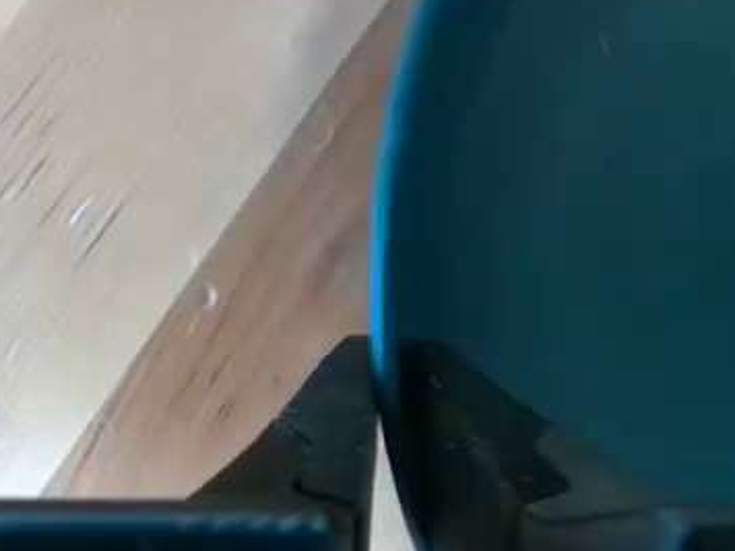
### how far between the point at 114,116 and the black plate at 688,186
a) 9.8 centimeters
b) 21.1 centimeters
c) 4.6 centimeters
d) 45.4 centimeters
a) 9.8 centimeters

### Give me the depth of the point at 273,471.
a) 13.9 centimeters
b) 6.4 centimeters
b) 6.4 centimeters

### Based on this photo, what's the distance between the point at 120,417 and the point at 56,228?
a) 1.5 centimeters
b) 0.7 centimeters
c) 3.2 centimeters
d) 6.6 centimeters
c) 3.2 centimeters

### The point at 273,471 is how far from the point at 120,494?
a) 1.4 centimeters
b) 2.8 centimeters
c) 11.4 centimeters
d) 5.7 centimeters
d) 5.7 centimeters

